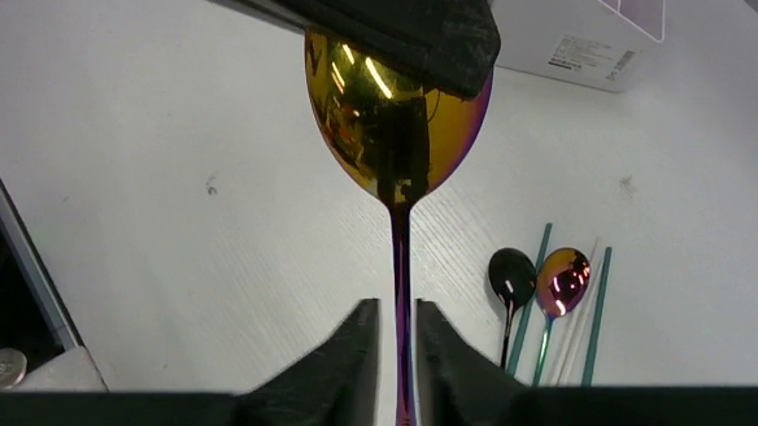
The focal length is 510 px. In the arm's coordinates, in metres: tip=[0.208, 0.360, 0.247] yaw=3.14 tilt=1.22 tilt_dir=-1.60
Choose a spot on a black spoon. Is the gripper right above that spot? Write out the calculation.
Black spoon: at (510, 274)
Going straight down, the gripper lands at: (376, 386)
Error right in the image ≈ 0.102 m
Error up in the image ≈ 0.082 m
Image right, in the arm's axes = (cos(yaw), sin(yaw)) = (cos(3.14), sin(3.14)) = (-1.000, 0.002)
Image up, in the arm's axes = (-sin(yaw), cos(yaw)) = (-0.002, -1.000)
Move = error right × image right + error up × image up = 0.102 × (-1.000, 0.002) + 0.082 × (-0.002, -1.000) = (-0.102, -0.082) m
Target = tip + move = (0.208, 0.360) + (-0.102, -0.082) = (0.106, 0.278) m
Distance to move = √((-0.102)² + (-0.082)²) = 0.131 m
Lined up (within 0.02 m)? 0.131 ≥ 0.02, so no
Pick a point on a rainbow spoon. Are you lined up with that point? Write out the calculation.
Rainbow spoon: at (397, 125)
Going straight down, the gripper lands at: (376, 386)
Error right in the image ≈ -0.002 m
Error up in the image ≈ 0.030 m
Image right, in the arm's axes = (cos(yaw), sin(yaw)) = (cos(3.14), sin(3.14)) = (-1.000, 0.002)
Image up, in the arm's axes = (-sin(yaw), cos(yaw)) = (-0.002, -1.000)
Move = error right × image right + error up × image up = -0.002 × (-1.000, 0.002) + 0.030 × (-0.002, -1.000) = (0.002, -0.030) m
Target = tip + move = (0.208, 0.360) + (0.002, -0.030) = (0.210, 0.330) m
Distance to move = √(0.002² + (-0.030)²) = 0.030 m
Lined up (within 0.02 m)? 0.030 ≥ 0.02, so no
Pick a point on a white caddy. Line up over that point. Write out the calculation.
White caddy: at (569, 21)
Going straight down, the gripper lands at: (376, 386)
Error right in the image ≈ 0.150 m
Error up in the image ≈ 0.276 m
Image right, in the arm's axes = (cos(yaw), sin(yaw)) = (cos(3.14), sin(3.14)) = (-1.000, 0.002)
Image up, in the arm's axes = (-sin(yaw), cos(yaw)) = (-0.002, -1.000)
Move = error right × image right + error up × image up = 0.150 × (-1.000, 0.002) + 0.276 × (-0.002, -1.000) = (-0.151, -0.276) m
Target = tip + move = (0.208, 0.360) + (-0.151, -0.276) = (0.057, 0.084) m
Distance to move = √((-0.151)² + (-0.276)²) = 0.315 m
Lined up before the move (within 0.02 m)? 0.315 ≥ 0.02, so no
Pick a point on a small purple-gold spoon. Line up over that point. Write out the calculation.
Small purple-gold spoon: at (562, 281)
Going straight down, the gripper lands at: (376, 386)
Error right in the image ≈ 0.141 m
Error up in the image ≈ 0.076 m
Image right, in the arm's axes = (cos(yaw), sin(yaw)) = (cos(3.14), sin(3.14)) = (-1.000, 0.002)
Image up, in the arm's axes = (-sin(yaw), cos(yaw)) = (-0.002, -1.000)
Move = error right × image right + error up × image up = 0.141 × (-1.000, 0.002) + 0.076 × (-0.002, -1.000) = (-0.141, -0.076) m
Target = tip + move = (0.208, 0.360) + (-0.141, -0.076) = (0.067, 0.284) m
Distance to move = √((-0.141)² + (-0.076)²) = 0.160 m
Lined up before the move (within 0.02 m)? 0.160 ≥ 0.02, so no
